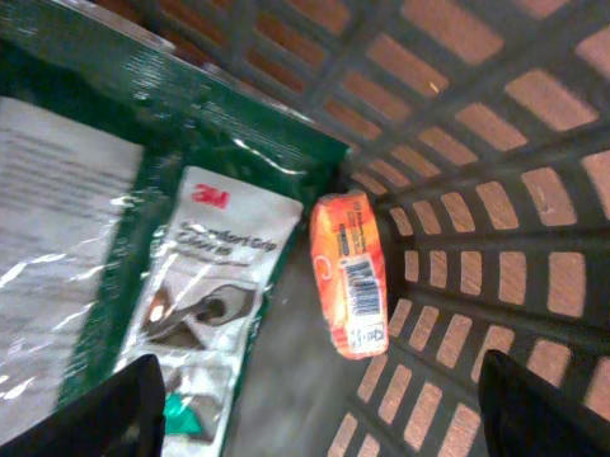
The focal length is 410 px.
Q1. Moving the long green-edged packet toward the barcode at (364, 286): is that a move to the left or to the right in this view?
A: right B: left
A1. A: right

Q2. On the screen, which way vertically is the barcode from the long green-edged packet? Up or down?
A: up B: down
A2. B: down

